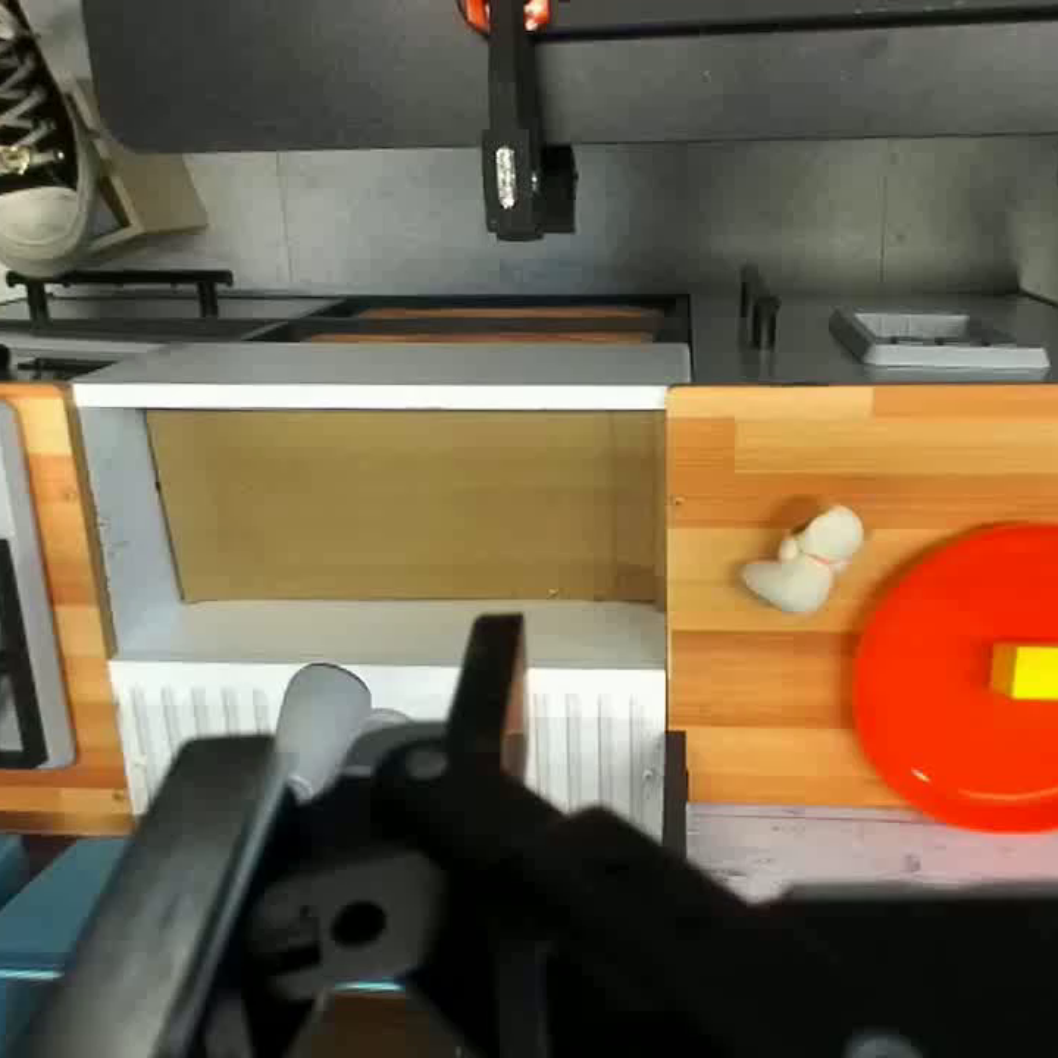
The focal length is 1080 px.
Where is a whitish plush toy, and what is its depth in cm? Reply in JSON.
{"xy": [788, 582], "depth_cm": 56.0}
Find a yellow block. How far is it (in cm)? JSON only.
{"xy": [1042, 673], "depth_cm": 59.2}
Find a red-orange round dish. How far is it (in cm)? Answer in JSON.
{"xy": [1010, 766], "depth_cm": 61.3}
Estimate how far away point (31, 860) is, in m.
0.698
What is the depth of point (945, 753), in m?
0.615
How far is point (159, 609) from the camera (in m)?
0.702
